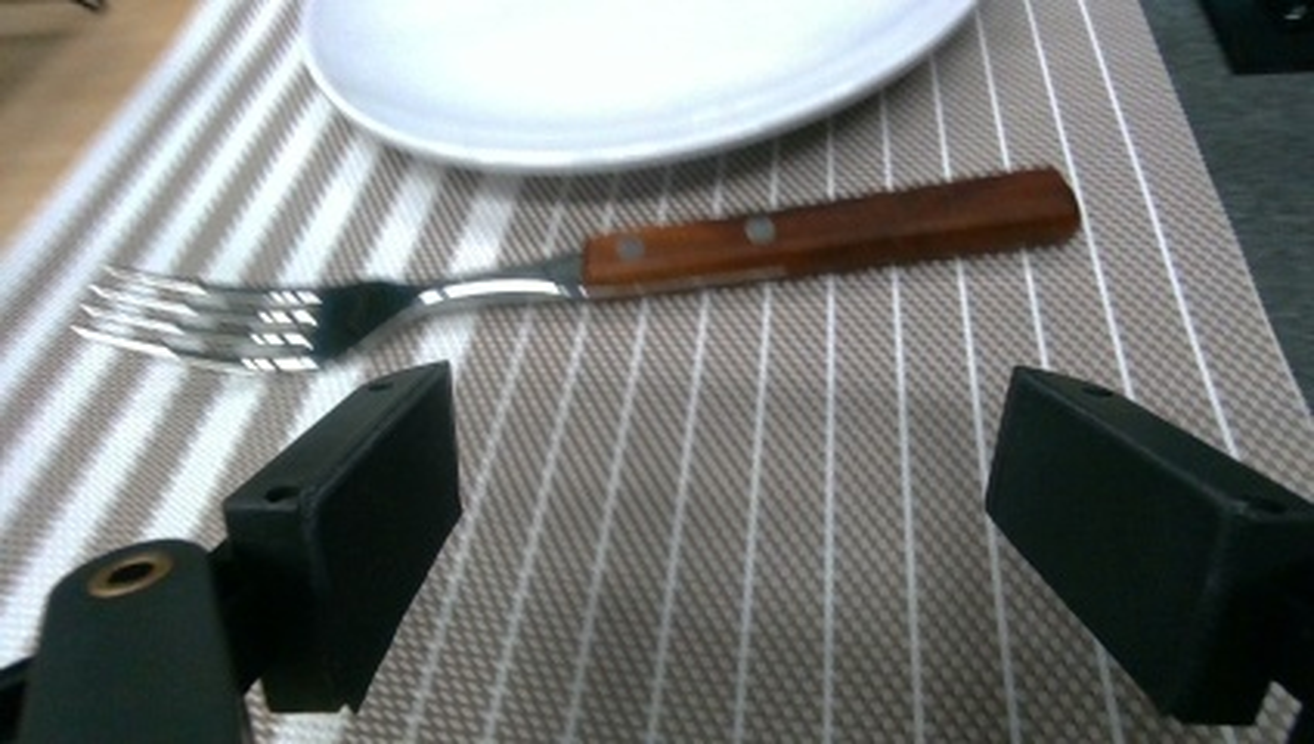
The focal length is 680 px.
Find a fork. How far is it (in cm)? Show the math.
Location: (230, 330)
Endpoints: (79, 333), (1077, 227)
Span in pixels = √((1077 - 79)² + (333 - 227)²) = 1004 px
True span ≈ 23.0 cm
Depth = focal length · true span / span in pixels = 680 · 23.0 / 1004 = 15.6 cm
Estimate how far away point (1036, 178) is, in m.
0.132
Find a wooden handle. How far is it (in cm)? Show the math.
Location: (996, 212)
Endpoints: (585, 267), (1077, 202)
Span in pixels = √((1077 - 585)² + (267 - 202)²) = 496 px
True span ≈ 9.7 cm
Depth = focal length · true span / span in pixels = 680 · 9.7 / 496 = 13.3 cm
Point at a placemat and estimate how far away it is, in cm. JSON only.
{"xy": [732, 575], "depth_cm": 11.1}
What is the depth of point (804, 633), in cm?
10.5
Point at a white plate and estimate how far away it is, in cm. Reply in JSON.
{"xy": [500, 85], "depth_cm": 18.8}
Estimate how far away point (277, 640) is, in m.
0.063
